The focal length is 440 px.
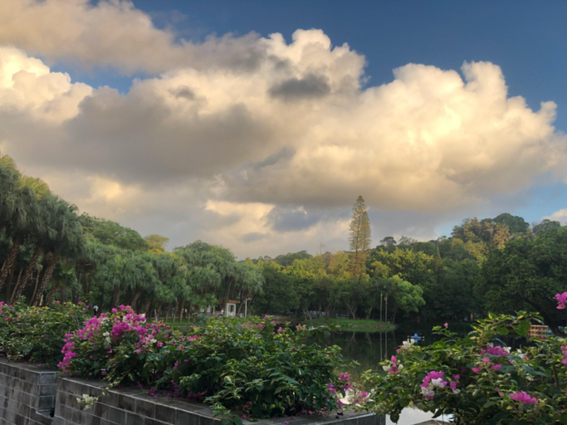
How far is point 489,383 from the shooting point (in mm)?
2083

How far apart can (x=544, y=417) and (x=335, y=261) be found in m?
68.6

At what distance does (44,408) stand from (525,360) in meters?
4.57

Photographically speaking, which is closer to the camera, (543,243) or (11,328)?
(11,328)

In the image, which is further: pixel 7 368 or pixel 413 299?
pixel 413 299

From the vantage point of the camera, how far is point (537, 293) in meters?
29.6

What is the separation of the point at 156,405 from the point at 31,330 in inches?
134

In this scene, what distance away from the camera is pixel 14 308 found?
24.9 ft

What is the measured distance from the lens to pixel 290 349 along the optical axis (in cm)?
331

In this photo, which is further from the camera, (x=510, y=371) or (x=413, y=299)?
(x=413, y=299)

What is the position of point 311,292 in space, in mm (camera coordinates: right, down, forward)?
(3720, 10546, 57261)

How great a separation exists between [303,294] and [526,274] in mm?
31601

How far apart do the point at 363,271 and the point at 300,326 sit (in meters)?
58.8

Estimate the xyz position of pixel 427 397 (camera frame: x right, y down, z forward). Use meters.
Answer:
(0.72, 0.93, 2.19)

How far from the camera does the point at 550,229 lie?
113 ft

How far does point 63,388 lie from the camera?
4.11m

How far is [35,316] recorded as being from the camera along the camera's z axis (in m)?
5.94

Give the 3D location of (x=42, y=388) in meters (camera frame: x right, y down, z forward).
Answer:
(-2.49, 1.82, 4.52)

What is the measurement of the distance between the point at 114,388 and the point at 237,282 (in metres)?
43.2

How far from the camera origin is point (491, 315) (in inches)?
88.7

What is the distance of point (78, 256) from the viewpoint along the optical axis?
72.0 ft

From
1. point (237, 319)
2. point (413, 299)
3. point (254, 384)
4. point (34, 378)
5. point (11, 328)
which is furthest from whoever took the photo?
point (413, 299)

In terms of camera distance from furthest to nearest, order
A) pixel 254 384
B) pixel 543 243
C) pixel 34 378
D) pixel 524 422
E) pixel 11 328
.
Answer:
pixel 543 243 > pixel 11 328 > pixel 34 378 > pixel 254 384 > pixel 524 422
